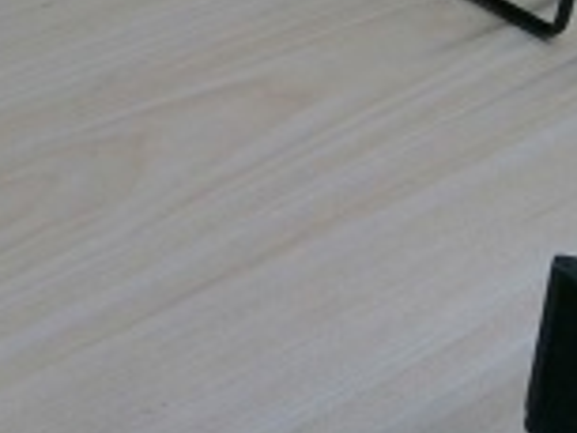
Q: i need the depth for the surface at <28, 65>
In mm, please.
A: 282 millimeters
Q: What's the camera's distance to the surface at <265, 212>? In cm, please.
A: 23.2 centimeters
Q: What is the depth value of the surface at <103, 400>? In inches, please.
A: 7.4 inches
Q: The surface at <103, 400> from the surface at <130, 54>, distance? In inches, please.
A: 5.5 inches
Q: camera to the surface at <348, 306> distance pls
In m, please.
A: 0.209 meters
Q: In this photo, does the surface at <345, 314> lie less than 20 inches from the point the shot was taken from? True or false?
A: true
